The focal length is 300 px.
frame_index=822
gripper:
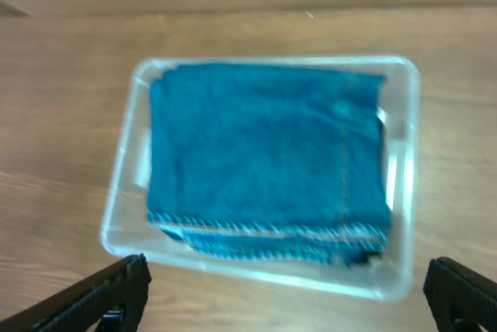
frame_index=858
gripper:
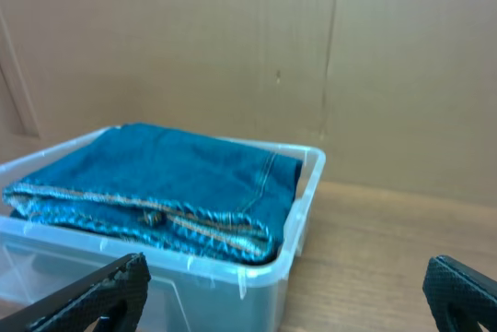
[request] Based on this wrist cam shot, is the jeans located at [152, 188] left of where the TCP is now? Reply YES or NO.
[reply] YES
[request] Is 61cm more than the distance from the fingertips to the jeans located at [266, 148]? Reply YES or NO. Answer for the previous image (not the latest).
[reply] YES
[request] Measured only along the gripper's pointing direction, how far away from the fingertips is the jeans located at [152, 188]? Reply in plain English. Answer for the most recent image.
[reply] 21cm along the approach axis.
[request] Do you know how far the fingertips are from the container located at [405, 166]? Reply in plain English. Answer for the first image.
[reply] Something like 28cm.
